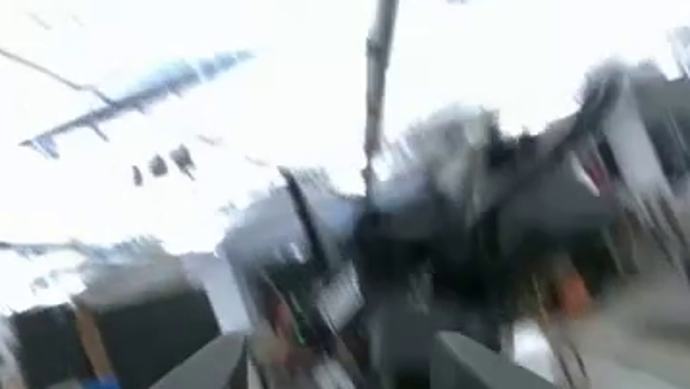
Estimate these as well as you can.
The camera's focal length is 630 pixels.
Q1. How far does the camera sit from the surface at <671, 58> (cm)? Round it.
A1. 477 centimetres

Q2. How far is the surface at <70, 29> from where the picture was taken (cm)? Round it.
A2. 381 centimetres

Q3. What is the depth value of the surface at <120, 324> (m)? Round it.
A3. 4.46 metres

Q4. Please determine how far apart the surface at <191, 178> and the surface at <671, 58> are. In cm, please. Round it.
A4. 355 centimetres

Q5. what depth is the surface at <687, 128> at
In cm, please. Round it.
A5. 494 centimetres

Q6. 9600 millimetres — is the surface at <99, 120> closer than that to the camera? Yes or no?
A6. yes

